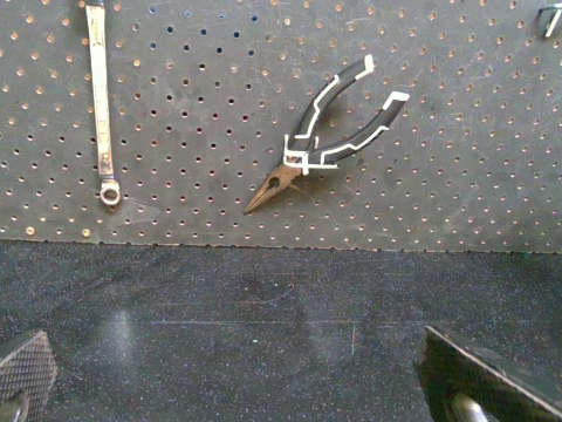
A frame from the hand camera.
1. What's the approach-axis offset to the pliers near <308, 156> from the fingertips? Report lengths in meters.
0.239 m
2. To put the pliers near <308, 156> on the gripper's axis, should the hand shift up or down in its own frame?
down
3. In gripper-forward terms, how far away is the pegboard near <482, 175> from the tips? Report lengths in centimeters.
29.0 cm
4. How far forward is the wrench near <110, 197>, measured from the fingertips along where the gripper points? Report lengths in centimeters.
23.9 cm
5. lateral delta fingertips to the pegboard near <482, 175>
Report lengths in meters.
right 0.232 m
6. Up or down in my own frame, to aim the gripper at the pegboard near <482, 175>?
down
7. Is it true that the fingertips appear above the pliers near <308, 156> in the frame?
no
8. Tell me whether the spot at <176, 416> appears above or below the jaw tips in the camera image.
below
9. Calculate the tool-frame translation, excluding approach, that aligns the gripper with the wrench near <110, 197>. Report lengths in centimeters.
left 12.2 cm, then down 6.9 cm
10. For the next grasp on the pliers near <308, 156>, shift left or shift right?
right
